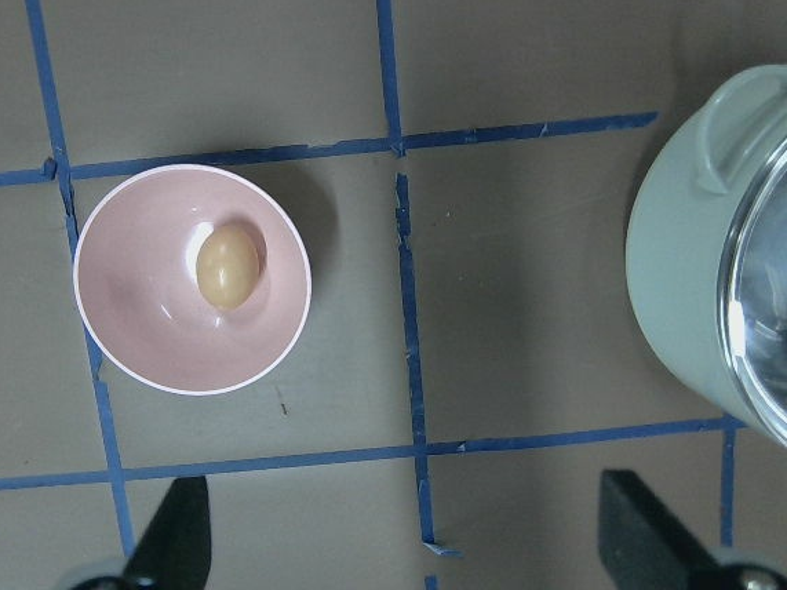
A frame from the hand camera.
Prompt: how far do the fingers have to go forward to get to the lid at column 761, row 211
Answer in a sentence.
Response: That'd be 6.9 inches.

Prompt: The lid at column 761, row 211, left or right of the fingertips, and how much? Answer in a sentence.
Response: I'd say 7.9 inches right.

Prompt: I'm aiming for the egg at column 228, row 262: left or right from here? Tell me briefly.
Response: Left!

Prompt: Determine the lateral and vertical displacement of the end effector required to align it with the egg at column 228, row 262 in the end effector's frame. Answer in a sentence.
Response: It's 3.7 inches left and 1.1 inches up in the gripper's frame.

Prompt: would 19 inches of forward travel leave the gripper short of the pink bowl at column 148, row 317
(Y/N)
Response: N.

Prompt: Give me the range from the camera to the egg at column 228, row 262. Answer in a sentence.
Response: The egg at column 228, row 262 sits about 16.9 inches away.

